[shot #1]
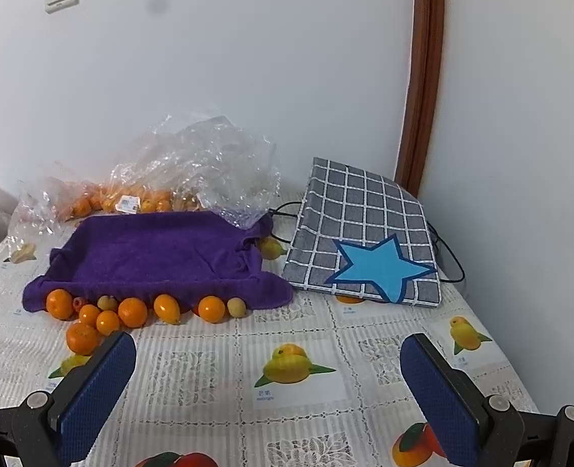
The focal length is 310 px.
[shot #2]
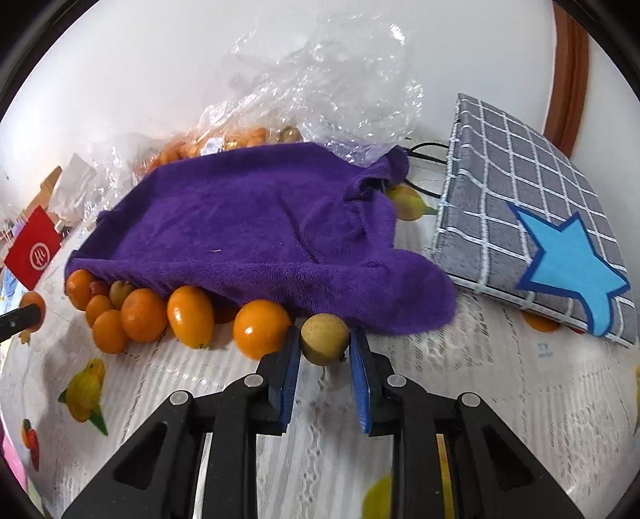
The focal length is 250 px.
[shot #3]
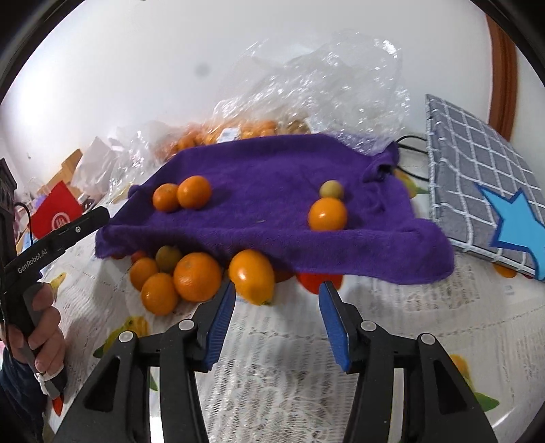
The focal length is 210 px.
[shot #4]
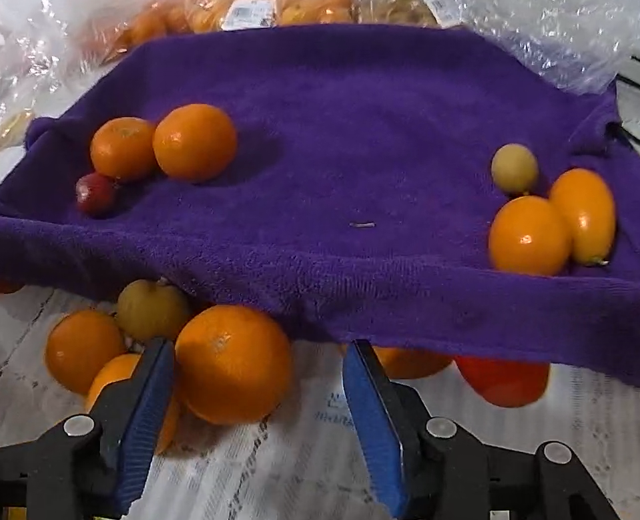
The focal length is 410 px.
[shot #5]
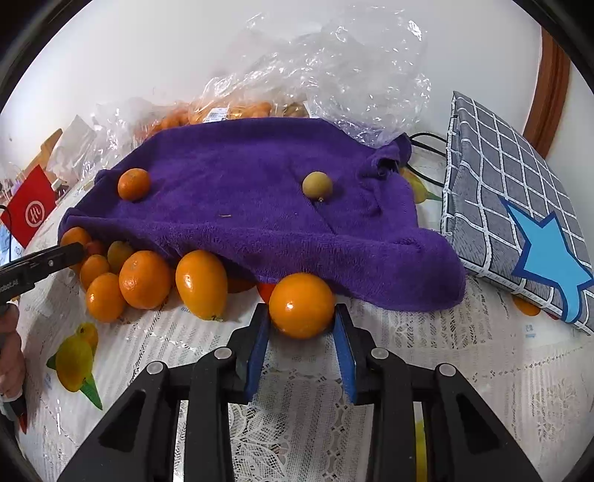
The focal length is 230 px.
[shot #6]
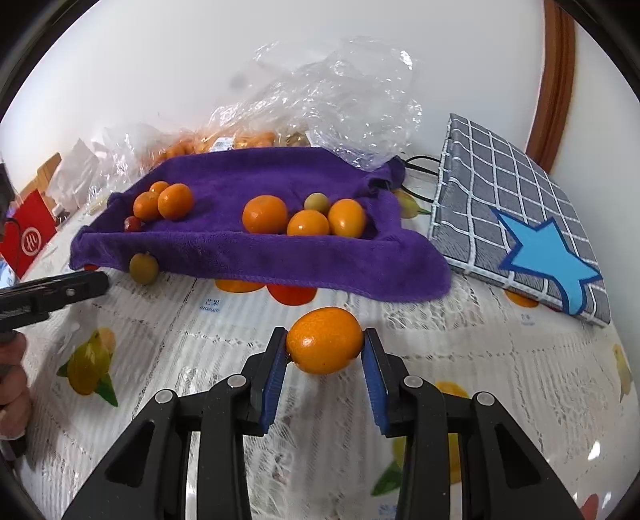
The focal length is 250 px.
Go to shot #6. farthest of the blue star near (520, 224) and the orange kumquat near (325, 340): The blue star
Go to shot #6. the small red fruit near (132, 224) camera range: 8.2 inches
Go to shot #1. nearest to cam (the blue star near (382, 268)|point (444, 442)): Point (444, 442)
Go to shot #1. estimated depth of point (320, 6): 20.8 inches
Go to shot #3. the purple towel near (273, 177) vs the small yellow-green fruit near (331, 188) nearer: The small yellow-green fruit
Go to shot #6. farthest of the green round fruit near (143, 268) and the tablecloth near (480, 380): The green round fruit
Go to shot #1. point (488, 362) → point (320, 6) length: 27.5 inches
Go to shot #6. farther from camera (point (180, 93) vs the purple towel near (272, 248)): Point (180, 93)
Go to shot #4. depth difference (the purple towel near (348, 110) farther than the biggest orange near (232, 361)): 4.6 inches
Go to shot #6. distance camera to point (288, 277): 6.8 inches
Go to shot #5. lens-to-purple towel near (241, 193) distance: 7.7 inches
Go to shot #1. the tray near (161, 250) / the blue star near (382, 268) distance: 14.0 inches
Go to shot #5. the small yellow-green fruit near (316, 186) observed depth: 6.9 inches
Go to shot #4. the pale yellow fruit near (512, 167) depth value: 6.6 inches
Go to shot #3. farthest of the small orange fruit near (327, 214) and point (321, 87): Point (321, 87)
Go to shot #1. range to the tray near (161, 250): 19.4 inches
